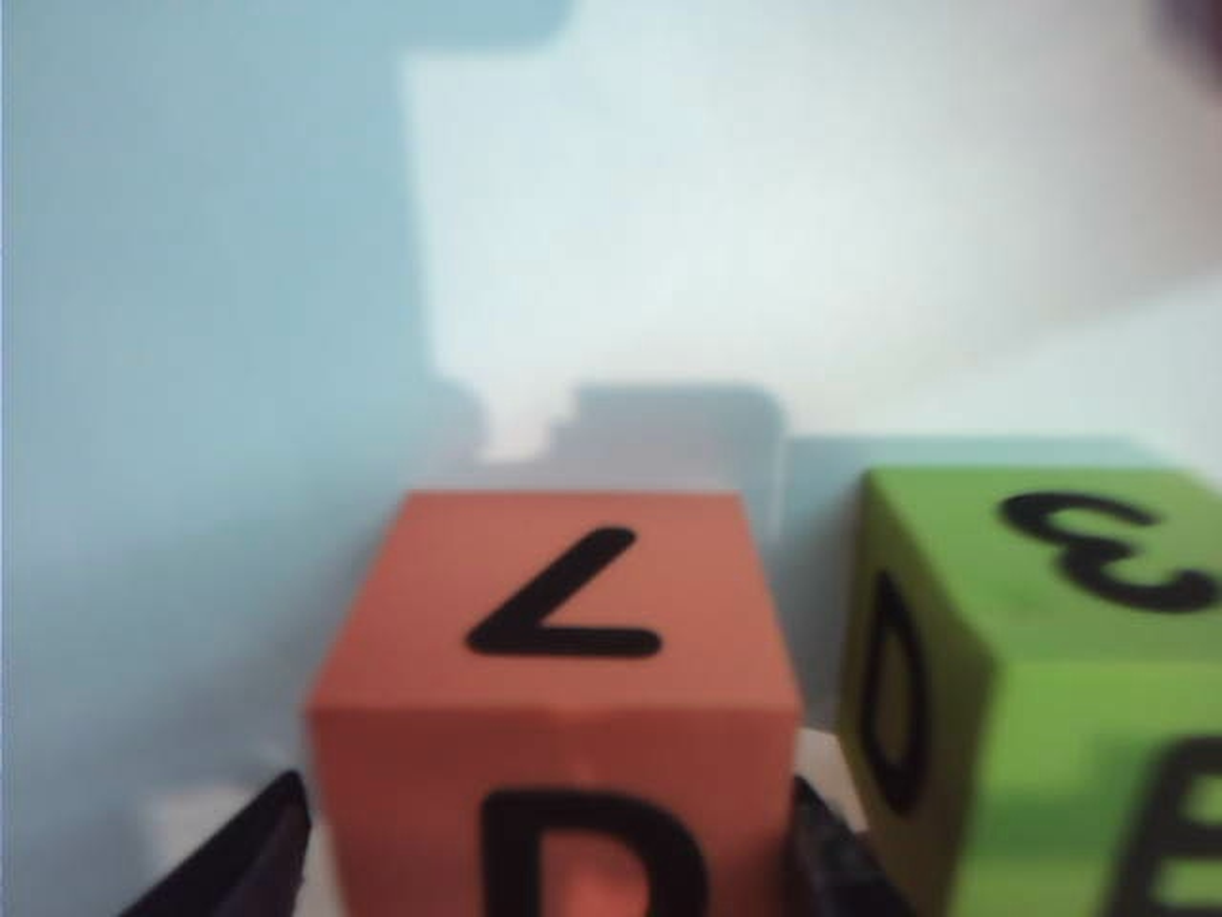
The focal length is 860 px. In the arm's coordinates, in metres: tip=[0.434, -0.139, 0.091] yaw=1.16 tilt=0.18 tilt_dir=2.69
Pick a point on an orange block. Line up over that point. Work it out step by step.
Orange block: at (554, 696)
Spot straight below the gripper: (542, 808)
Gap right in the image ≈ 0.002 m
Gap up in the image ≈ 0.018 m
Image right, in the arm's axes = (cos(yaw), sin(yaw)) = (cos(1.16), sin(1.16)) = (0.399, 0.917)
Image up, in the arm's axes = (-sin(yaw), cos(yaw)) = (-0.917, 0.399)
Move = gap right × image right + gap up × image up = 0.002 × (0.399, 0.917) + 0.018 × (-0.917, 0.399) = (-0.016, 0.009) m
Goal = tip + move = (0.434, -0.139) + (-0.016, 0.009) = (0.418, -0.130) m
Distance to move = √((-0.016)² + 0.009²) = 0.018 m
Lined up to begin with (within 0.02 m)? 0.018 < 0.02, so yes
